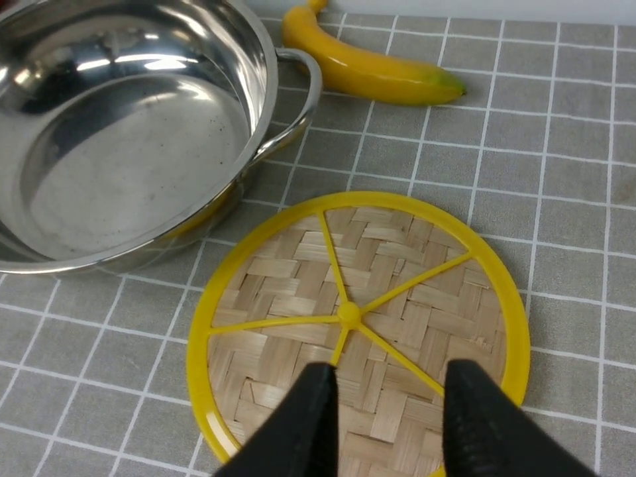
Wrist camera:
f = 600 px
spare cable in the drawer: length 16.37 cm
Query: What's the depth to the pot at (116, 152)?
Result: About 51.7 cm.
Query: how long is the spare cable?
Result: 16.37 cm
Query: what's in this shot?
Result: A shiny metal pot, a yellow banana and a round woven piece with a yellow rim and spokes sit on a grey surface with a white grid, with dark gripper fingers at the bottom edge.
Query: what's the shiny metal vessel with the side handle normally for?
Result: cooking food
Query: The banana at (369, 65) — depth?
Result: About 47.7 cm.
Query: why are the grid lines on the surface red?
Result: they're not, they're white
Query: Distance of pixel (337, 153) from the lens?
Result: About 47.9 cm.
